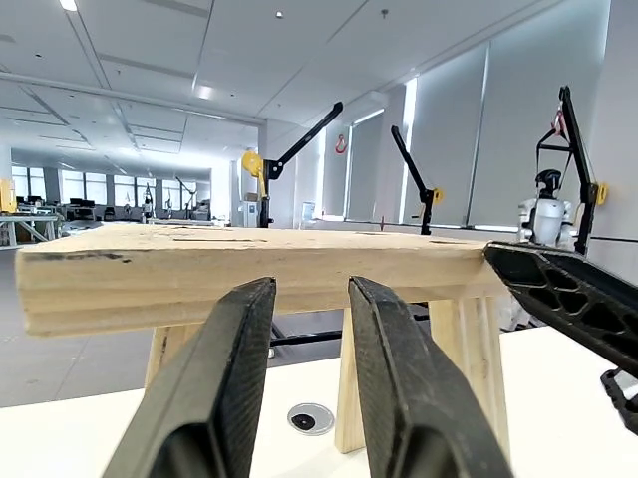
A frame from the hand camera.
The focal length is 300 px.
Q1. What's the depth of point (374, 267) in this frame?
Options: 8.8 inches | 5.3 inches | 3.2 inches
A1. 5.3 inches

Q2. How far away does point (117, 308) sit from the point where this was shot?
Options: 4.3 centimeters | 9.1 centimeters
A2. 9.1 centimeters

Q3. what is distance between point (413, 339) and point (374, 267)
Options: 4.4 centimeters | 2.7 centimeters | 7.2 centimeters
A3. 7.2 centimeters

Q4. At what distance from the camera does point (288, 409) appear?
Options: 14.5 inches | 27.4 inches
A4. 14.5 inches

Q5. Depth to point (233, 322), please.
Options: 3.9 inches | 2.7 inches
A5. 2.7 inches

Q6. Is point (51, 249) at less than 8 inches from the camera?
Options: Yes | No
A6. Yes

